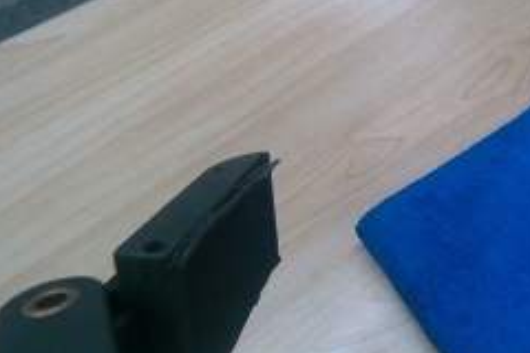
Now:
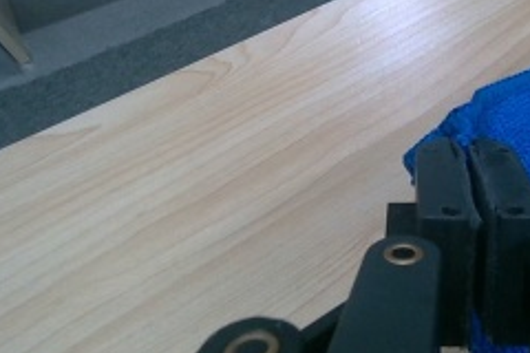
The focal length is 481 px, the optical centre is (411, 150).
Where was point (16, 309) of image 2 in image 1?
[1, 214]
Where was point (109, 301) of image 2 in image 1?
[93, 203]
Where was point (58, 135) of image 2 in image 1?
[22, 45]
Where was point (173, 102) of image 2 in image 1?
[141, 8]
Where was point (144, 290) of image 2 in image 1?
[128, 192]
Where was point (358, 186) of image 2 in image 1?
[338, 86]
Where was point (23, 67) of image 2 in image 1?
out of view
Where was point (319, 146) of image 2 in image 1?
[296, 48]
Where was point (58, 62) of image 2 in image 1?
out of view
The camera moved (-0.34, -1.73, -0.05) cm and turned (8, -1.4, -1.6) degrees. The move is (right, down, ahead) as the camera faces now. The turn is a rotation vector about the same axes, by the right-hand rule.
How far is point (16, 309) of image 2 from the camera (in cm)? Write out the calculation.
In image 1: (1, 214)
Lens distortion: too large to triangulate
Depth by eye ≈ 20.8 cm
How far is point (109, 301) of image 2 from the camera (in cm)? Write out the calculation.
In image 1: (93, 203)
Lens distortion: small
Without the rotation = (93, 203) rotated by (-8, 1.4, 1.6) degrees = (100, 262)
Parallax in y = 262 - 301 = -39 px
Pixels from centre = 262 - 150 = 112 px
Depth = (focal length * move down - pixels from centre * move ahead) / parallax = (481 * (-1.73) - 112 * (-0.05)) / (-39) = (-832.13 - (-5.6)) / (-39) = -826.53 / (-39) = 21.2 cm
